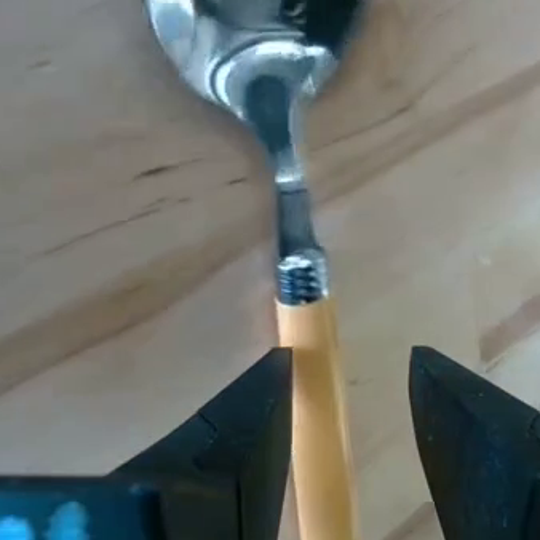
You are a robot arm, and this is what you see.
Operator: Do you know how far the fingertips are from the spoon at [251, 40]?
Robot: 6.8cm
